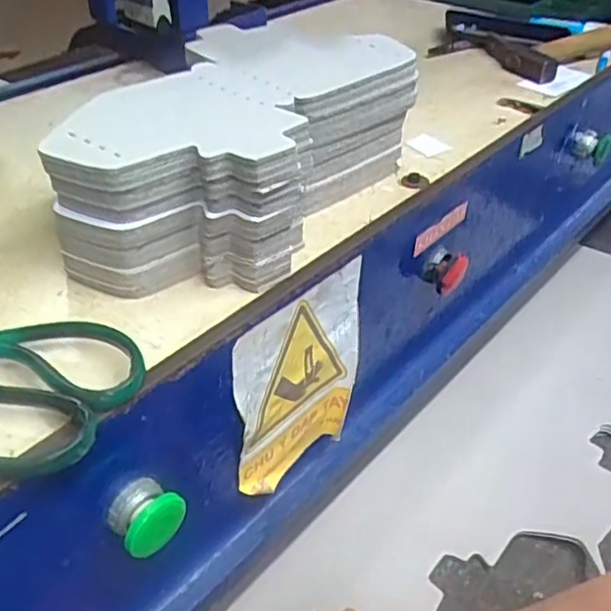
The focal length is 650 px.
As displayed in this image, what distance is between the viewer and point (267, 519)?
0.506 m

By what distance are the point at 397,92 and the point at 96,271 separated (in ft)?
0.845

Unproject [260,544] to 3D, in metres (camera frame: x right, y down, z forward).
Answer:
(-0.034, 0.183, 0.502)

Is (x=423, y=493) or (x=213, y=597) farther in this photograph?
(x=423, y=493)

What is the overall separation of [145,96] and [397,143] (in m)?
0.202

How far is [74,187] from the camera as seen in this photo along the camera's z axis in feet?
1.226

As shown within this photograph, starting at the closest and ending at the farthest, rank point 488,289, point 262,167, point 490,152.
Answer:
point 262,167
point 490,152
point 488,289

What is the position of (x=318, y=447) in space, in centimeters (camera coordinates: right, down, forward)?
(1.1, 11.8, 54.4)

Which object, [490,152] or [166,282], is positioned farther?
[490,152]

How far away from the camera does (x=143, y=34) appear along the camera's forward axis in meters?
0.685

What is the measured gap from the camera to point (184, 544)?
450 mm

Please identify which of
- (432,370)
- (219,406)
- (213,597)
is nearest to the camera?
(219,406)

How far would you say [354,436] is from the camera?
0.568 metres

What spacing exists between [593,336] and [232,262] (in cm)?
70.9

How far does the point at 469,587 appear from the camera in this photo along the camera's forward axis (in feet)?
1.966

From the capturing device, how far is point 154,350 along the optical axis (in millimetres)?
384

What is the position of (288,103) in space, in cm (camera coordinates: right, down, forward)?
(-1.2, -13.6, 43.9)

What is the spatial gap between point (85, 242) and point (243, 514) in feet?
0.770

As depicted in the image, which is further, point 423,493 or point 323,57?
point 423,493

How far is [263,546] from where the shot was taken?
504 mm

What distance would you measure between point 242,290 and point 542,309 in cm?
63.2

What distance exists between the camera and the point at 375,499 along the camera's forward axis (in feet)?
2.149

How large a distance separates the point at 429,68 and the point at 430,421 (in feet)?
1.370
